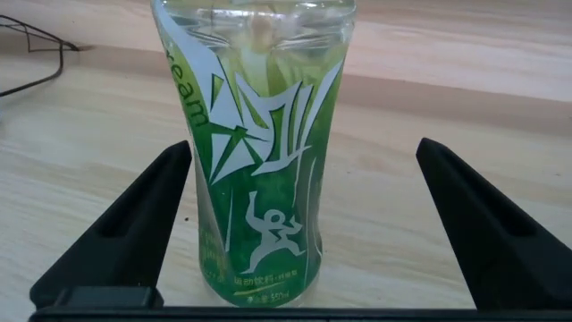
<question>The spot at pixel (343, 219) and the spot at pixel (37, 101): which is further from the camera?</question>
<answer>The spot at pixel (37, 101).</answer>
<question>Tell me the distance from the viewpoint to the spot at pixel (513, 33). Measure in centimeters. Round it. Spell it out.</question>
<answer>Forty-one centimetres.</answer>
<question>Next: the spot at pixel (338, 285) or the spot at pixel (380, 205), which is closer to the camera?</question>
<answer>The spot at pixel (338, 285).</answer>
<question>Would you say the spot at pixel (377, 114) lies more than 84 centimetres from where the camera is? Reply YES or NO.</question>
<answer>NO.</answer>
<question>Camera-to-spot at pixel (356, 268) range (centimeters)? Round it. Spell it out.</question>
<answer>Twenty-two centimetres.</answer>
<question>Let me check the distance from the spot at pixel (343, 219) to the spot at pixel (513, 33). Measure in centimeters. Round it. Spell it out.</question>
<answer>Thirty-eight centimetres.</answer>
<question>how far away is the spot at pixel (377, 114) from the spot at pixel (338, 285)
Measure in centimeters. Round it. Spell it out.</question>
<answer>Twenty-eight centimetres.</answer>
